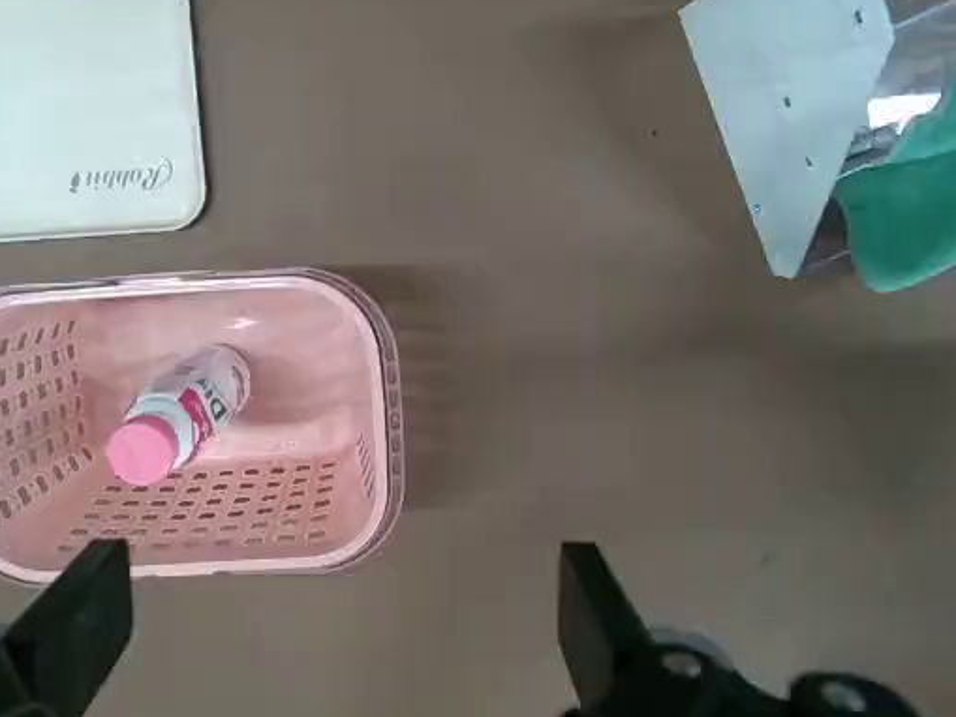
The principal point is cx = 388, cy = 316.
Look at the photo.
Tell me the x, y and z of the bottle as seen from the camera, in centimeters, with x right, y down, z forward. (-13.1, 5.6, 48.3)
